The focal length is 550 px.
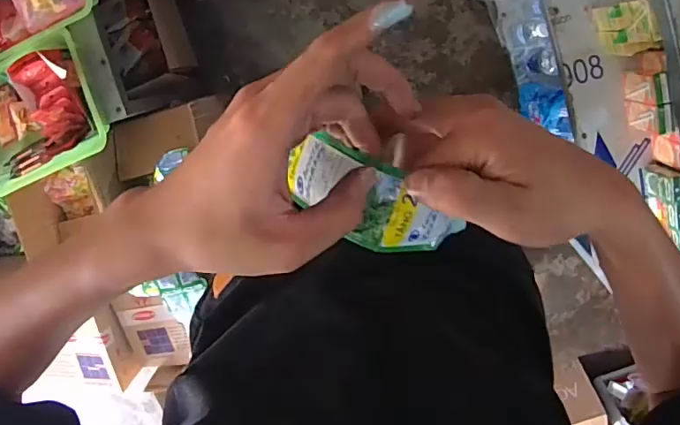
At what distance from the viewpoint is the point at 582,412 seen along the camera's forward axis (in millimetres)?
1385

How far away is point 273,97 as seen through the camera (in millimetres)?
225

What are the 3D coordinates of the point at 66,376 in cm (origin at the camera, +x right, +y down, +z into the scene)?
(-75.6, 47.7, 134.2)

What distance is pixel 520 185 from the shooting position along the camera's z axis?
0.255 metres

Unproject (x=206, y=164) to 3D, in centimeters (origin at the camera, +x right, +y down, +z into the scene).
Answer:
(-6.0, -2.1, 24.1)

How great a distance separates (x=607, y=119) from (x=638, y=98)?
0.271 feet

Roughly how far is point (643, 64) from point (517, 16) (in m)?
0.450

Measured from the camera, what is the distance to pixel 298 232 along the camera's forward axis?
24.8 centimetres

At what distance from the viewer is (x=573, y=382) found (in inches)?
59.98

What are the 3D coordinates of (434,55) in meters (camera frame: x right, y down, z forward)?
(0.258, -0.419, 1.411)

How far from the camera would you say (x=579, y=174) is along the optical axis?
274 millimetres

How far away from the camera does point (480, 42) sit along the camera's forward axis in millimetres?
1398

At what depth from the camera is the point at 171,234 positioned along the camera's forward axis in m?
0.250

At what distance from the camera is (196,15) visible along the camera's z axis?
1418 millimetres
